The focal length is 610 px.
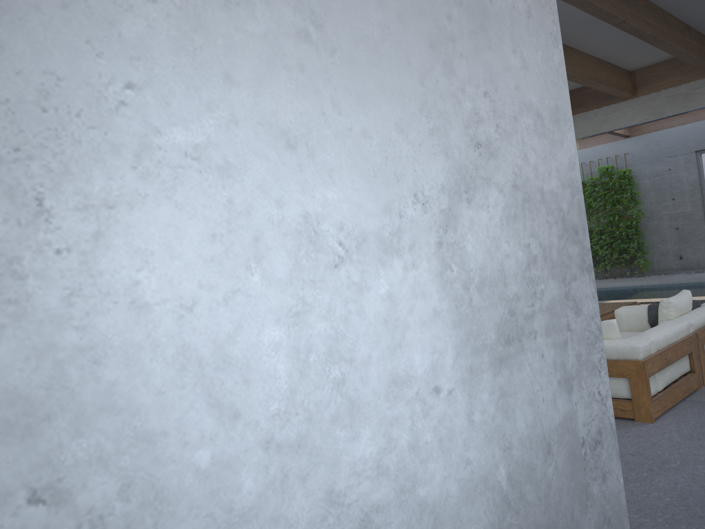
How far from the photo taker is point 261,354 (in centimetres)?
102

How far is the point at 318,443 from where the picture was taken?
1087 mm

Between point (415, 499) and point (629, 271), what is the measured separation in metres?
13.9

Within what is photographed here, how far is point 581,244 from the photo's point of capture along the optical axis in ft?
5.88

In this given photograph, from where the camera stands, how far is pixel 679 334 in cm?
457

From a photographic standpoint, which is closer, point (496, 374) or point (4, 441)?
point (4, 441)

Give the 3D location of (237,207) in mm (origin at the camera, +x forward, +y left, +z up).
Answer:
(1018, 191, 95)

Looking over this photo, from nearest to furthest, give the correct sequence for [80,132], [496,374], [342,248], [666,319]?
[80,132], [342,248], [496,374], [666,319]

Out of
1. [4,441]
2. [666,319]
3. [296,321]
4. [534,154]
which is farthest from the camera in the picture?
[666,319]

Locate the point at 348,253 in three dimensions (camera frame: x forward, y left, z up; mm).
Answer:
(1175, 7, 21)

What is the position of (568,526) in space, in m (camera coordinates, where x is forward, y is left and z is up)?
(1.61, -0.57, -0.69)

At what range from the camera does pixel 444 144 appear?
1.40 metres

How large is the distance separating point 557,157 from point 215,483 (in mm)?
1298

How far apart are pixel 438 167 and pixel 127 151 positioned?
2.35 ft

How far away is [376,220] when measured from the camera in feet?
4.04

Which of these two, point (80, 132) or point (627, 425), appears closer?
point (80, 132)

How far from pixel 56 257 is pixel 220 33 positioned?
465 millimetres

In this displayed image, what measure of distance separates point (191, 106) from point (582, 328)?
4.19 ft

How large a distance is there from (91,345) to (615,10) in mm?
6610

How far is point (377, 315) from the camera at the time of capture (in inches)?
47.7

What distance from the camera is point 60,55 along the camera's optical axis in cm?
85

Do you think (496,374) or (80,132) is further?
(496,374)

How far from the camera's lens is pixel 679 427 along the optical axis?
3906mm
